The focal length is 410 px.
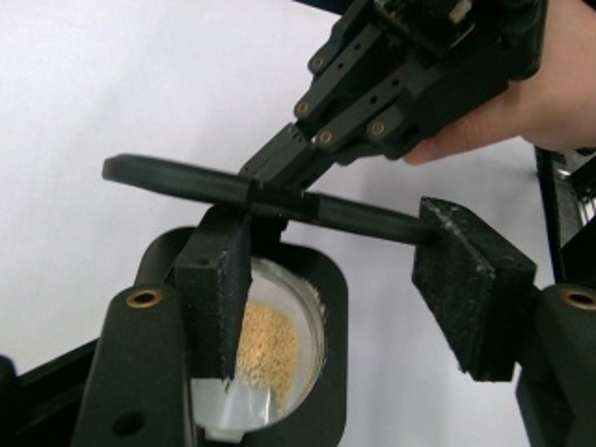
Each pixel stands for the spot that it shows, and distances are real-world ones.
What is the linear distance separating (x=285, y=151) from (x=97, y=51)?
8.08 inches

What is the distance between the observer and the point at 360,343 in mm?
225

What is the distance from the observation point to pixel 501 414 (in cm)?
22.3

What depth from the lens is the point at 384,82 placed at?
156 millimetres

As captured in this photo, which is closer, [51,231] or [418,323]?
[51,231]

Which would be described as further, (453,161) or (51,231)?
(453,161)

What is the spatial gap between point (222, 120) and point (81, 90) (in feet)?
0.31

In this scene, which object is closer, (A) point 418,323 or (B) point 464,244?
(B) point 464,244

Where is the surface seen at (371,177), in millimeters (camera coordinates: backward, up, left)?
(-286, 32, -52)

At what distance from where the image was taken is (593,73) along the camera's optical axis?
0.519 feet

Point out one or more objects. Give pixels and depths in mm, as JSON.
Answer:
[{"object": "stiff black plastic lid", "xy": [259, 196], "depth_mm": 87}]

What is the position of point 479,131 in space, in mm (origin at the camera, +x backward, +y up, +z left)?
(-171, 39, -77)

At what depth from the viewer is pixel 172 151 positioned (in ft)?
0.85

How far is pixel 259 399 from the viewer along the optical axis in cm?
19.8

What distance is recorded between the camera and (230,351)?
0.272 ft

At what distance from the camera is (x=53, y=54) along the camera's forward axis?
0.28 metres

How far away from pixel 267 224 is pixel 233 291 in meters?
0.06

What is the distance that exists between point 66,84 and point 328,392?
0.26m
